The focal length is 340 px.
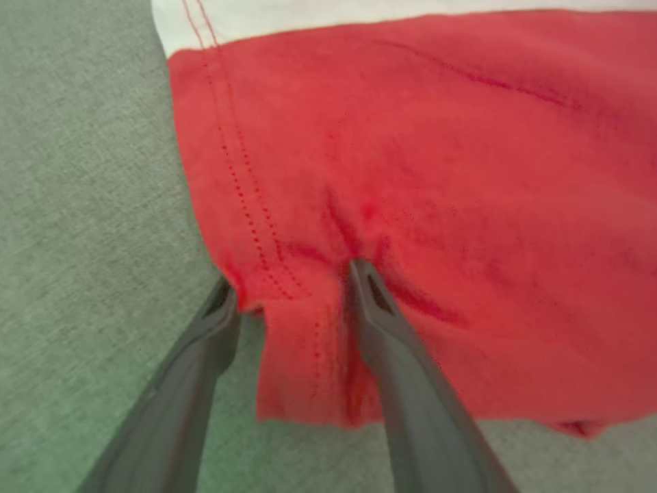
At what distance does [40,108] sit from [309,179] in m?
0.09

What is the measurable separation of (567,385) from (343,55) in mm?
137

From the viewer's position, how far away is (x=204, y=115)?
11.2 cm

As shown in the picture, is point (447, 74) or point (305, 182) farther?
point (447, 74)

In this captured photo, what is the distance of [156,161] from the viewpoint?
105 mm

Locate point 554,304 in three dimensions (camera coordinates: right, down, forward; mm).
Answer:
(73, 19, 113)

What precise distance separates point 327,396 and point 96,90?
12.6 cm

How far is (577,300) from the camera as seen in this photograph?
0.377 ft

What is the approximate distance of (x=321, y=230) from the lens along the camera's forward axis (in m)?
0.11

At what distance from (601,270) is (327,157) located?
0.10 meters

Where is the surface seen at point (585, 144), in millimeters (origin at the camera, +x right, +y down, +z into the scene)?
(99, -39, 137)

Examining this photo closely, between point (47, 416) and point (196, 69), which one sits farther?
point (196, 69)

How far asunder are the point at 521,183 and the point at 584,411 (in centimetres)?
7.6

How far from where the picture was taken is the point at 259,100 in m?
0.12

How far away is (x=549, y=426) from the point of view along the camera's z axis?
0.11 m

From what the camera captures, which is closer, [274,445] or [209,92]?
[274,445]

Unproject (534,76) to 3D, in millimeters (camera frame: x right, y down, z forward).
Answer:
(80, -67, 139)

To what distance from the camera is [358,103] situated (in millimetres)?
125

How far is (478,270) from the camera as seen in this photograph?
113 millimetres

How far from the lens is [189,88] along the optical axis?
114 mm

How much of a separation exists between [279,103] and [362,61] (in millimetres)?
38
